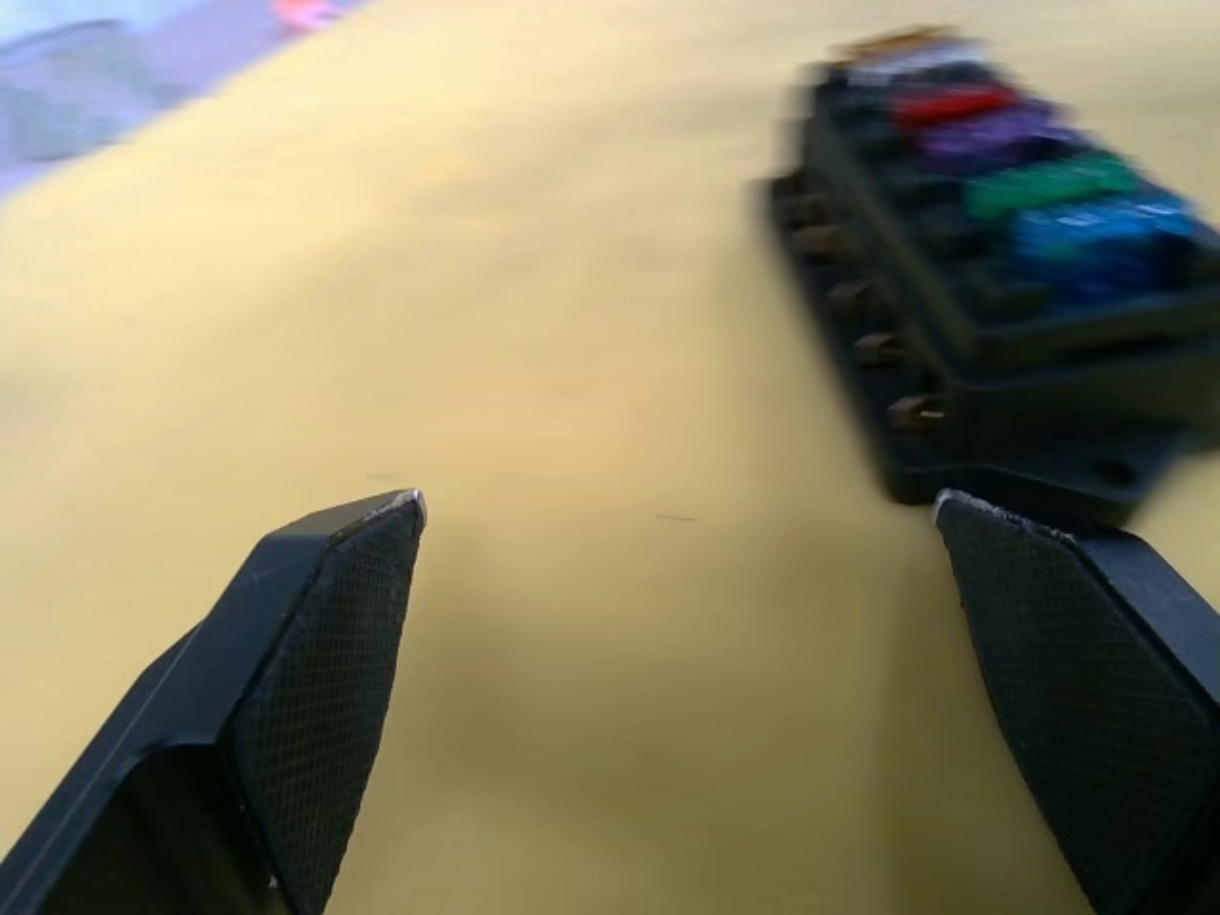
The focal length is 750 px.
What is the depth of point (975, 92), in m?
0.12
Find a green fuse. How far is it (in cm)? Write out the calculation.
Position in the image: (1087, 176)
Edge pixels: (964, 202), (1129, 168)
Span in pixels = sqrt((1129 - 964)^2 + (202 - 168)^2) = 168 px
Real span: about 2.3 cm
Depth = focal length * real span / span in pixels = 750 * 2.3 / 168 = 10.3 cm
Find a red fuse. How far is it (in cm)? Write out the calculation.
Position in the image: (925, 109)
Edge pixels: (895, 116), (1010, 91)
Span in pixels = sqrt((1010 - 895)^2 + (116 - 91)^2) = 118 px
Real span: about 2.0 cm
Depth = focal length * real span / span in pixels = 750 * 2.0 / 118 = 12.7 cm
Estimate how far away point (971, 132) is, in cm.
11.8
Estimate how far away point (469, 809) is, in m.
0.08
